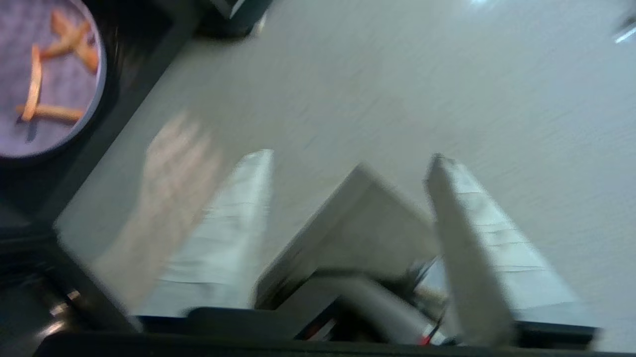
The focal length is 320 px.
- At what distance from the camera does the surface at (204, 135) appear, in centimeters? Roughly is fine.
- 40 centimeters
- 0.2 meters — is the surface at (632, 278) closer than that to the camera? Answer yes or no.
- No
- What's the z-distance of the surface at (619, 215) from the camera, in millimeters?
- 312 millimeters
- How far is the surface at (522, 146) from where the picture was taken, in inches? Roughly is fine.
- 13 inches
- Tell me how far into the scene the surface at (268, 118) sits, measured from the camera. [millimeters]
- 386 millimeters
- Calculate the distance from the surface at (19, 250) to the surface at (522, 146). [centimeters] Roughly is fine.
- 56 centimeters
